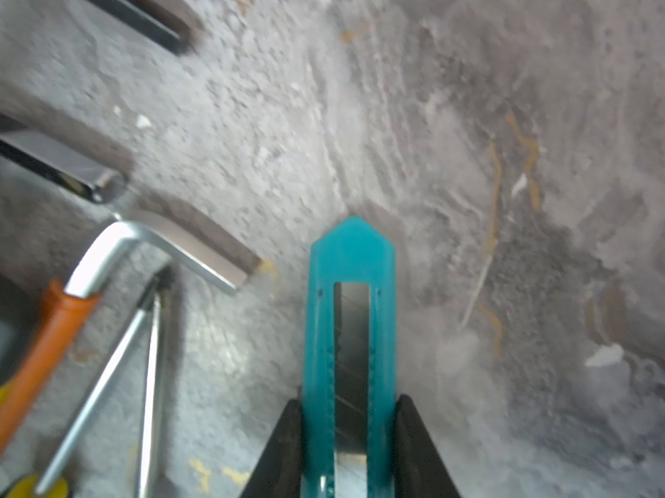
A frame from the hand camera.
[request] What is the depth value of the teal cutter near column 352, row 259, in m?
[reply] 0.084 m or so.
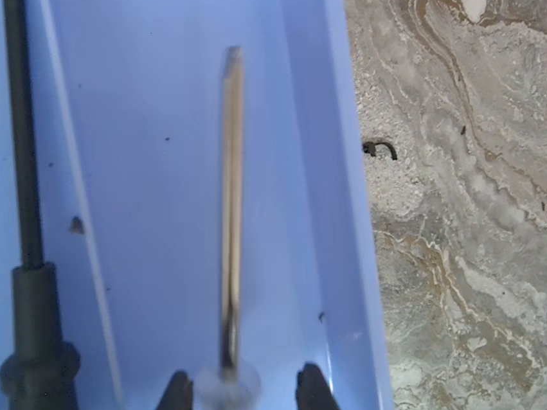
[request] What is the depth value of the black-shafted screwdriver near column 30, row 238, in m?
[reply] 0.090 m or so.
